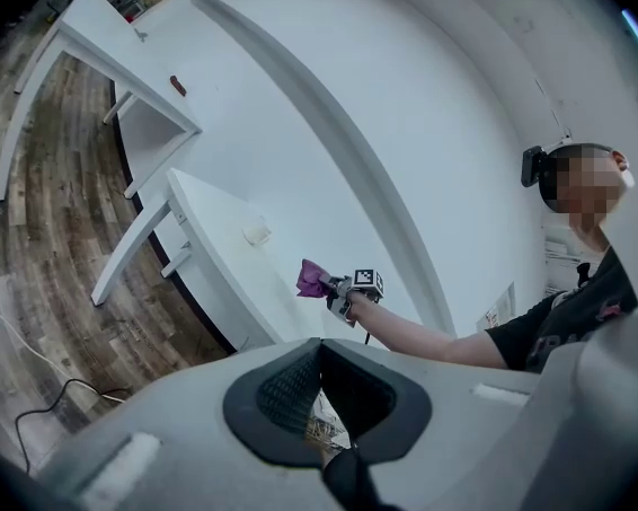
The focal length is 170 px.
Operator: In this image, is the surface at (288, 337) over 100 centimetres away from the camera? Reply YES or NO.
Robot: NO
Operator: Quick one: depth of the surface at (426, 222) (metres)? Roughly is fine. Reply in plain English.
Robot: From the lens, the surface at (426, 222) is about 0.84 metres away.
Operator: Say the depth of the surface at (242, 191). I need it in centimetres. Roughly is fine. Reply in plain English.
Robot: In camera coordinates, the surface at (242, 191) has a depth of 90 centimetres.
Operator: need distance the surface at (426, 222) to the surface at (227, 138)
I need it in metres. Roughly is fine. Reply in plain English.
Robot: The segment joining the surface at (426, 222) and the surface at (227, 138) has a length of 1.27 metres.
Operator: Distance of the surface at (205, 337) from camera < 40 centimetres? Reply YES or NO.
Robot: NO
